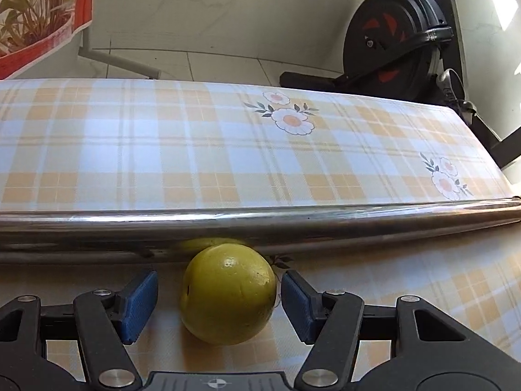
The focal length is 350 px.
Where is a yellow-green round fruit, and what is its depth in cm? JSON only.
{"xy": [228, 294], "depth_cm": 13.0}
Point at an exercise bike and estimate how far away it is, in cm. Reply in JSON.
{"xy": [402, 50], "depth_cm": 88.6}
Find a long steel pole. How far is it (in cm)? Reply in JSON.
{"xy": [133, 236], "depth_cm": 16.3}
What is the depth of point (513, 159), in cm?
59.3
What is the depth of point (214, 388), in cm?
5.8
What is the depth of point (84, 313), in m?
0.086
